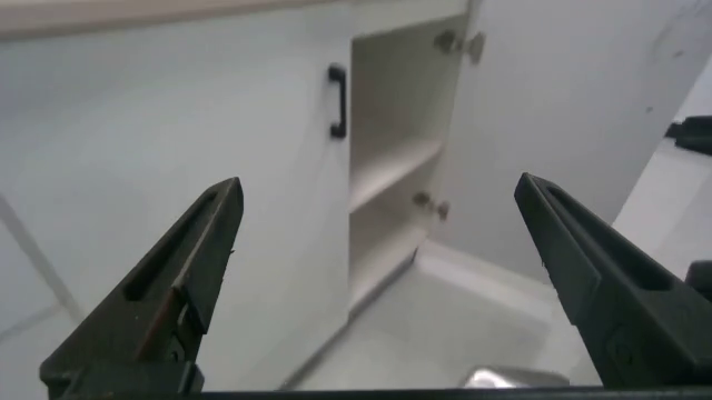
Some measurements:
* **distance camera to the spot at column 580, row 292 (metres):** 0.092
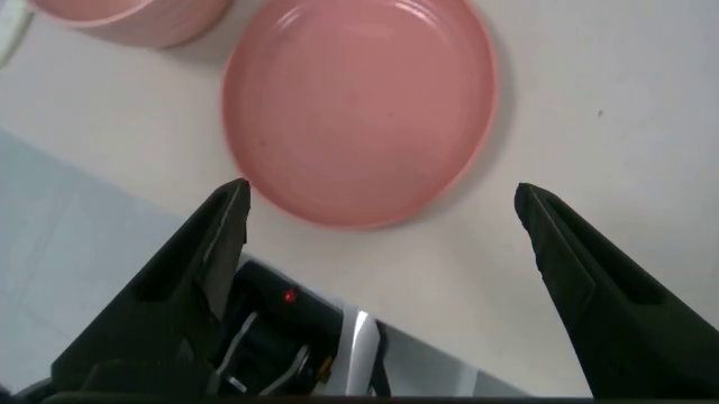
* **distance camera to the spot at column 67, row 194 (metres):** 1.317
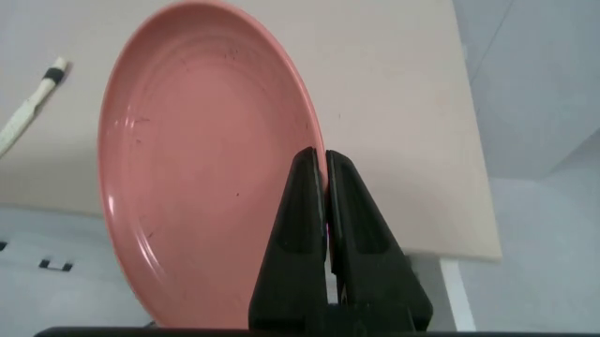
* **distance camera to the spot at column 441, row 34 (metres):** 0.524
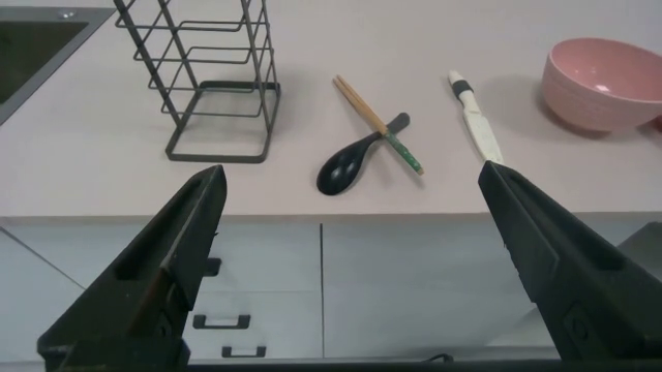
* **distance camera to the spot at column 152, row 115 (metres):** 0.454
